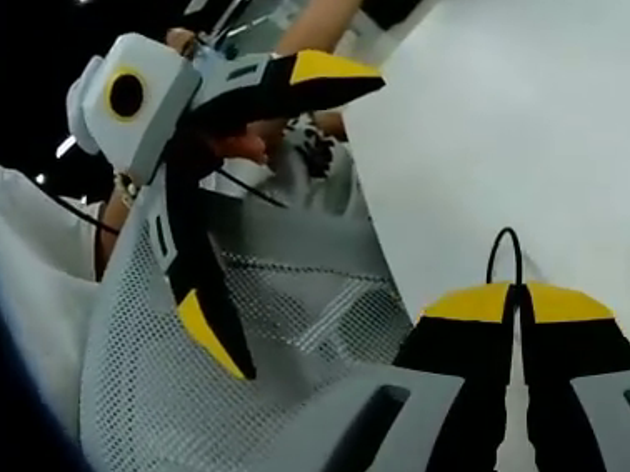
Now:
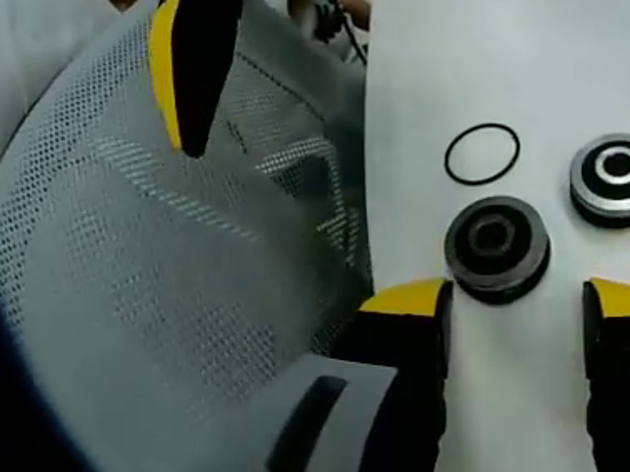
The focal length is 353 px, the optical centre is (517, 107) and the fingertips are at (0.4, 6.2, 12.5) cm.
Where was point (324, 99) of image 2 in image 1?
[337, 257]
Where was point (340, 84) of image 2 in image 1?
[347, 237]
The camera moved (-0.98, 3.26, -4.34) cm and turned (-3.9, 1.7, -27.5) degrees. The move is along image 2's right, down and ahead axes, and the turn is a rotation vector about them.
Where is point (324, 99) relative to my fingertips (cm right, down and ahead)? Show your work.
Match in image 1: (337, 257)
Lens distortion: too large to triangulate
Depth ≈ 24.8 cm
Right of the camera ≈ -15.2 cm
Down from the camera ≈ -0.7 cm
From the fingertips = (right, down, depth) − fingertips = (-15.2, -0.7, 24.8) − (0.4, 6.2, 12.5) = (-15.6, -6.9, 12.3) cm
If I closed now, would that point be between the fingertips? no
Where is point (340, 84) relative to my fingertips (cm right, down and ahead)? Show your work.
Match in image 1: (347, 237)
Lens distortion: too large to triangulate
Depth ≈ 27.7 cm
Right of the camera ≈ -15.3 cm
Down from the camera ≈ -2.0 cm
From the fingertips = (right, down, depth) − fingertips = (-15.3, -2.0, 27.7) − (0.4, 6.2, 12.5) = (-15.7, -8.2, 15.2) cm
If I closed now, would that point be between the fingertips? no
